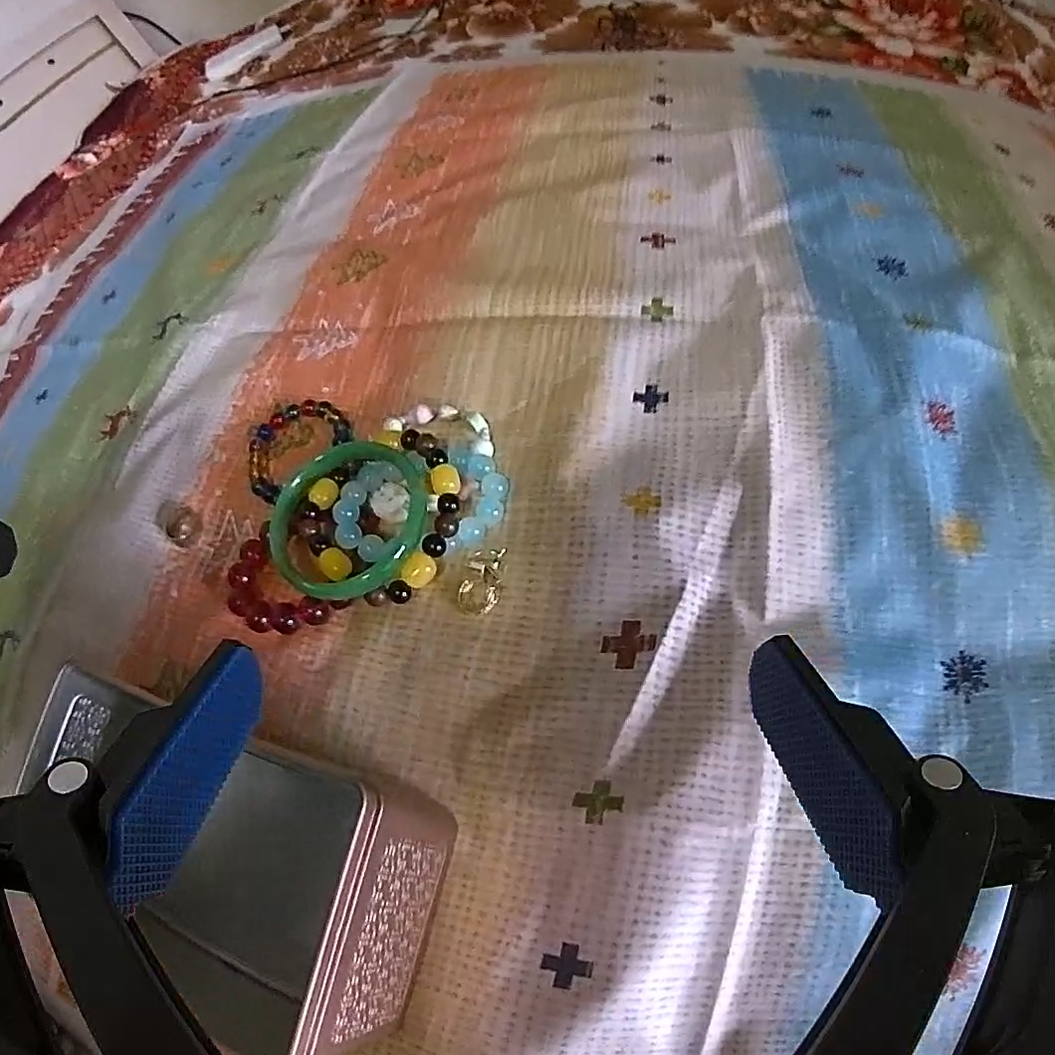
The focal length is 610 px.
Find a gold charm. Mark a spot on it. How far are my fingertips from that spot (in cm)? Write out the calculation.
Where the fingertips would meet: at (520, 651), depth ~ 12.9 cm
Gold charm: at (481, 587), depth ~ 24.1 cm
Ahead = object depth - fingertip depth = 24.1 - 12.9 = 11.2 cm
Right of the fingertips ~ -1.5 cm
Down from the fingertips ~ 0.5 cm
Straight-line distance = sqrt(ahead**2 + right**2 + down**2) = sqrt(11.2**2 + (-1.5)**2 + 0.5**2) = 11.3 cm
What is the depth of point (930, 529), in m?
0.210
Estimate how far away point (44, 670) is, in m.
0.242
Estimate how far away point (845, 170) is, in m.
0.352
